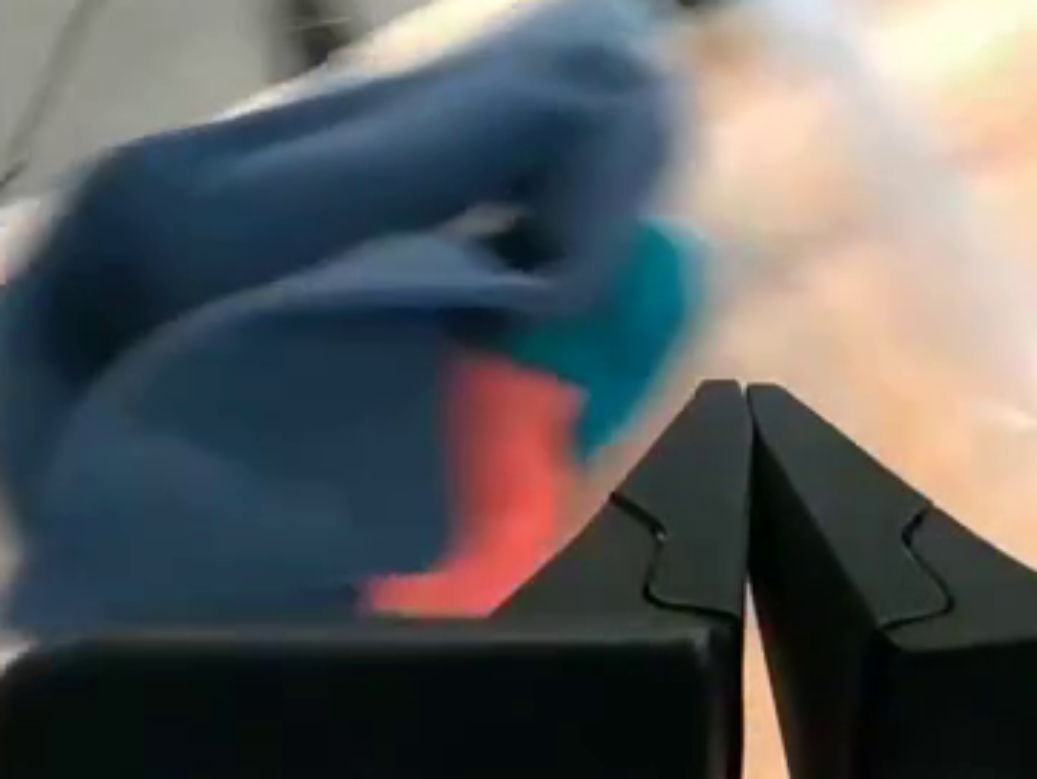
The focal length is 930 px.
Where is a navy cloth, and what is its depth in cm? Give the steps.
Pixel: (219, 415)
Edges: (265, 113), (420, 567)
Apparent size = √((420 - 265)² + (567 - 113)²) = 480 px
Real size ≈ 11.7 cm
Depth = focal length · real size / apparent size = 930 · 11.7 / 480 = 22.7 cm
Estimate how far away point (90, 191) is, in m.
0.220
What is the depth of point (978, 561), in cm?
6.6
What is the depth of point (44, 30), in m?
1.195
